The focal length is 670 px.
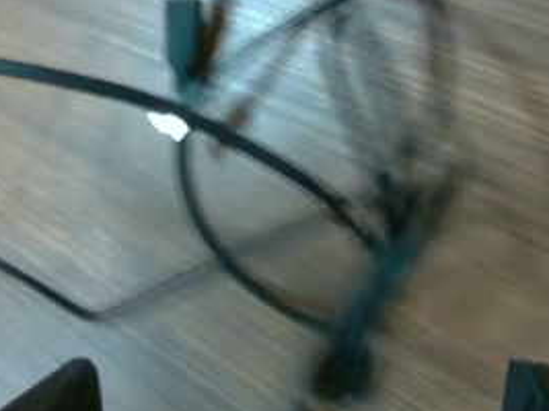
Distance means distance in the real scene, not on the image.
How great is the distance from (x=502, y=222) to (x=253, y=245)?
0.09 m

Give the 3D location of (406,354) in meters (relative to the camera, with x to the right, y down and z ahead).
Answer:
(0.045, 0.050, 0.227)

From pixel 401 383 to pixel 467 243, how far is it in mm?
52

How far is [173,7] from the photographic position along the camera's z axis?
10.58 inches

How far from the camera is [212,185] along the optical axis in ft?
0.87

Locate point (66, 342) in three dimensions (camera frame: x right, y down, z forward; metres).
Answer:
(-0.087, 0.057, 0.293)

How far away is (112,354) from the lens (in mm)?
282

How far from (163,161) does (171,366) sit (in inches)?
3.22

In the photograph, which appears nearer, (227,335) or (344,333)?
(344,333)

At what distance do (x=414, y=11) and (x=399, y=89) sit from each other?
0.03m

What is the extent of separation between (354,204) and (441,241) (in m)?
0.03

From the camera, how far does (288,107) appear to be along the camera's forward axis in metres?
0.25

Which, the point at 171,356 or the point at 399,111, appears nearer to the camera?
the point at 399,111

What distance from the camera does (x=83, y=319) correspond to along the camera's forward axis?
29.0cm

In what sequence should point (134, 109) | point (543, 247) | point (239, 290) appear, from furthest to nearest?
point (134, 109) → point (239, 290) → point (543, 247)

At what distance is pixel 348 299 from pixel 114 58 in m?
0.15

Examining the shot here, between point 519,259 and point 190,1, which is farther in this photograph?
point 190,1

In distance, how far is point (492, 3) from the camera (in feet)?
0.72

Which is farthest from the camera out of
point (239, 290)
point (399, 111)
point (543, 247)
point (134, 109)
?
point (134, 109)

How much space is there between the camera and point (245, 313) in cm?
25.5

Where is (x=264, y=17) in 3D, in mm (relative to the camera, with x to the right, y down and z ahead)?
(-4, -75, 262)

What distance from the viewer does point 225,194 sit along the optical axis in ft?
0.86

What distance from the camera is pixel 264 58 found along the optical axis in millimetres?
260
